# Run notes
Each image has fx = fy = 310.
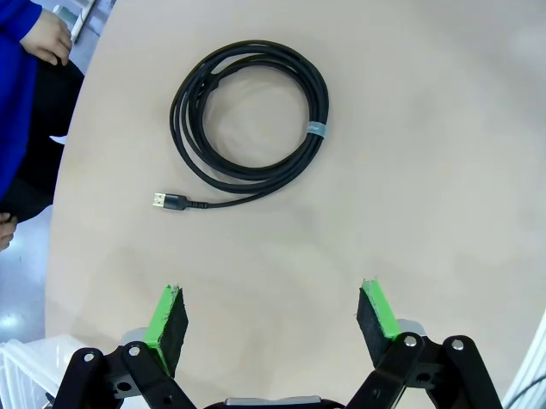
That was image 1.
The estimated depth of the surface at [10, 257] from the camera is 58.9 inches.
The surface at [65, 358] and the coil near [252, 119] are 13.0 inches apart.
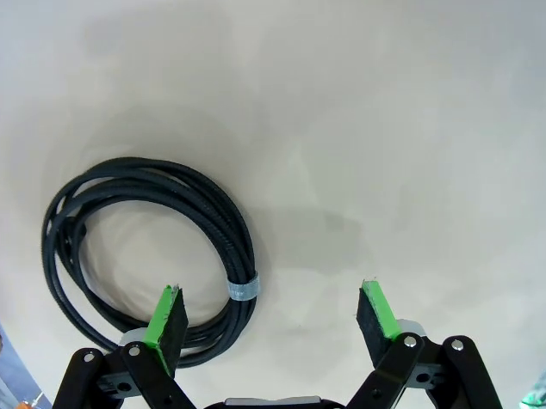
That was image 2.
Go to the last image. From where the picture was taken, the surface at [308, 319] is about 7.3 inches away.
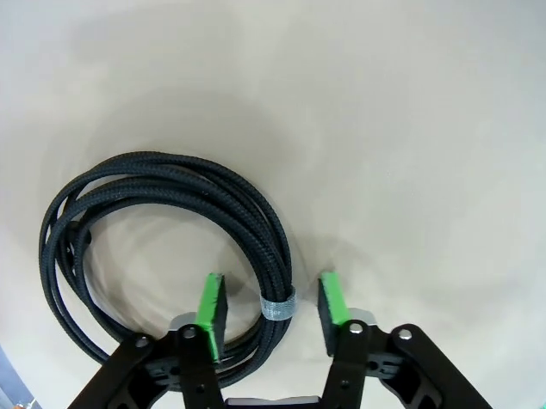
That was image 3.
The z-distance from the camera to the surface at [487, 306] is 6.0 inches.
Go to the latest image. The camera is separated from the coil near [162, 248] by 5.9 inches.
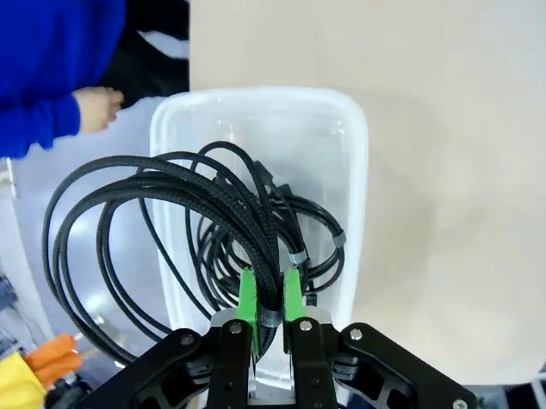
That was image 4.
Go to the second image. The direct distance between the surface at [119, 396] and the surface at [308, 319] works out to 4.9 inches.
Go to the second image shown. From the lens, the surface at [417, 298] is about 6.9 inches away.
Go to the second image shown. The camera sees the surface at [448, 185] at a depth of 5.9 inches.
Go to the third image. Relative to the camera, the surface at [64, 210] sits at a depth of 5.3 inches.
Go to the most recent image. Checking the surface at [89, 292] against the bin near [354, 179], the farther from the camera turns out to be the surface at [89, 292].
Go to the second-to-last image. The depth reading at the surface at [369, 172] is 5.2 inches.
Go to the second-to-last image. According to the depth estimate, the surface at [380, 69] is 4.6 inches from the camera.
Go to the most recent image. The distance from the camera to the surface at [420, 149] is 12.8 inches.
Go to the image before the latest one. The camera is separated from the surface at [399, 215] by 5.4 inches.
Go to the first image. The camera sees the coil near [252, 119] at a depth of 11.2 inches.
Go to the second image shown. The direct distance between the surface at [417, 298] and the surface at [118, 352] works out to 6.6 inches.
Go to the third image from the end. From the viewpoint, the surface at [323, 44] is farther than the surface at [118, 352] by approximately 1.6 inches.
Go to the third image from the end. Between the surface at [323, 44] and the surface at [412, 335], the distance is 5.1 inches.
